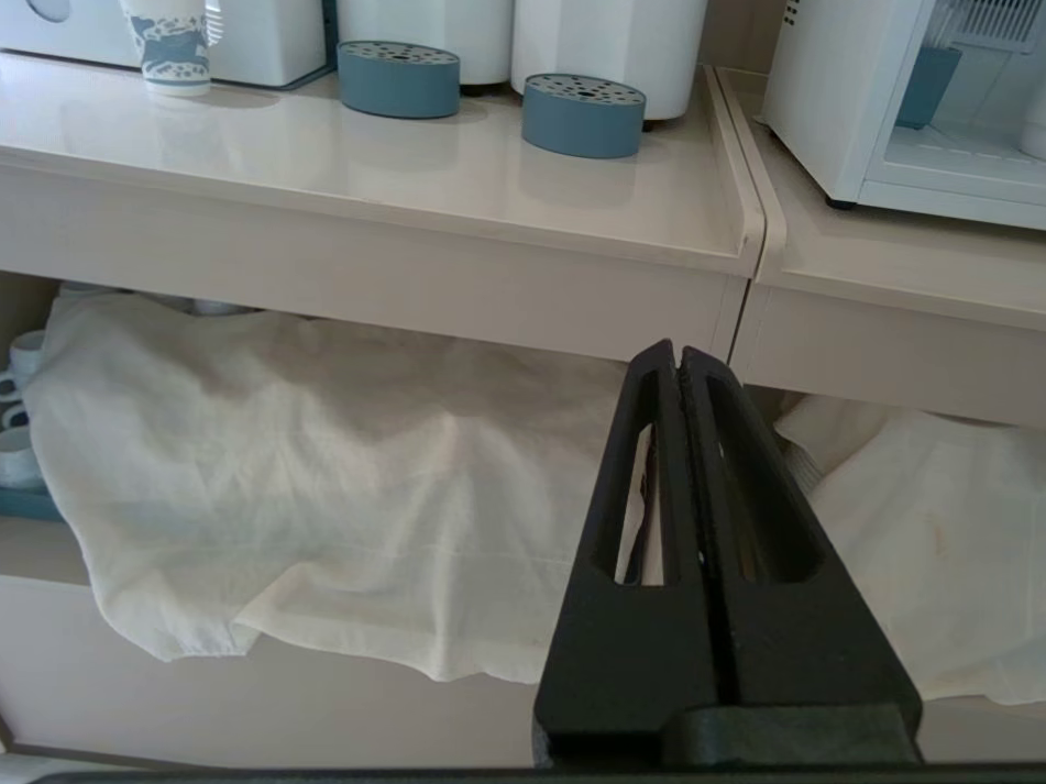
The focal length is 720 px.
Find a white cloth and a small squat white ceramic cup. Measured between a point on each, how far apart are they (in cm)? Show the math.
White cloth: pixel (319, 476), depth ≈ 79.0 cm
Small squat white ceramic cup: pixel (11, 460), depth ≈ 82.5 cm
Gap in the image plane ≈ 37.5 cm
Depth gap = 82.5 - 79.0 = 3.5 cm
Total distance = sqrt(gap in the image plane^2 + depth gap^2) = sqrt(37.5^2 + 3.5^2) = 37.7 cm
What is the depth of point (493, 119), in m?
0.742
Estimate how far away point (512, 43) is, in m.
0.808
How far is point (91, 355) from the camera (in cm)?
80.8
